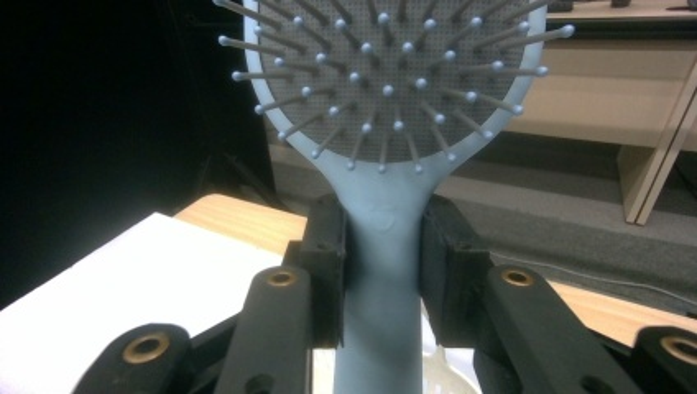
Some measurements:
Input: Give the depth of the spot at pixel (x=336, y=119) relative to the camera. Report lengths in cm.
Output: 8.2 cm
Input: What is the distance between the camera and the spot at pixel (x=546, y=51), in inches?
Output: 51.1 in
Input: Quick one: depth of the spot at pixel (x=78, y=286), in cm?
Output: 40.2 cm
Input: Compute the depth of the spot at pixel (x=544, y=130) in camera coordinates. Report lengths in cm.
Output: 143.3 cm
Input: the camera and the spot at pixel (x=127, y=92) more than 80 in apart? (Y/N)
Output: N
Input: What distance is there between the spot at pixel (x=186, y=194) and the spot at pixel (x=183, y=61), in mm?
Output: 481 mm
